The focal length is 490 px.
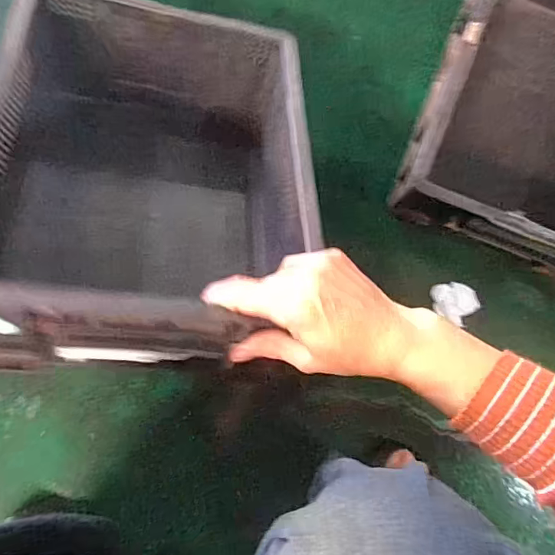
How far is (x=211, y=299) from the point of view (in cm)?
30.7

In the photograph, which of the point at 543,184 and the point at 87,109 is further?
the point at 543,184

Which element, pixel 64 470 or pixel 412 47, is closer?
pixel 64 470

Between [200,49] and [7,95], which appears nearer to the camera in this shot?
[7,95]

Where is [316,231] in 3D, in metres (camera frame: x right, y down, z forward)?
(0.030, -0.033, 0.367)

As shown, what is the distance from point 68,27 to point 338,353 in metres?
0.384

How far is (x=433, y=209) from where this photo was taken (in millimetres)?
571

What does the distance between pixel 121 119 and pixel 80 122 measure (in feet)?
0.132

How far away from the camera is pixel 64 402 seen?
55.2 centimetres

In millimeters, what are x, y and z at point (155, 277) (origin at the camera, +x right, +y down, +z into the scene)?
(-112, 1, 452)

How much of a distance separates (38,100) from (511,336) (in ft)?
1.990

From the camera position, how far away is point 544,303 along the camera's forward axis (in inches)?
24.09

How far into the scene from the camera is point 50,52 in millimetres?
445

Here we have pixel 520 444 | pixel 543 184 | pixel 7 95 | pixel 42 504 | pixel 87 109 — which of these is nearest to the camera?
pixel 520 444

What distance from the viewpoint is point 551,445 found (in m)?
0.261

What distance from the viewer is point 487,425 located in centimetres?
27.6

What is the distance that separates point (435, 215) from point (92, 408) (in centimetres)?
45.6

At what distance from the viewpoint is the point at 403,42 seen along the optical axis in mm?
636

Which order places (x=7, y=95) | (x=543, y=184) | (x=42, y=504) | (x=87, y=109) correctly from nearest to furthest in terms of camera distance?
(x=7, y=95) → (x=87, y=109) → (x=42, y=504) → (x=543, y=184)

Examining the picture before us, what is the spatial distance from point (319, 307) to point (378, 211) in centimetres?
32.5

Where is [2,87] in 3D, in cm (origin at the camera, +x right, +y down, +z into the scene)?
(-19.5, -13.4, 35.1)

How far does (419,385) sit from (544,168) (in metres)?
0.447

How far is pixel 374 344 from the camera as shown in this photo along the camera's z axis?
295 mm
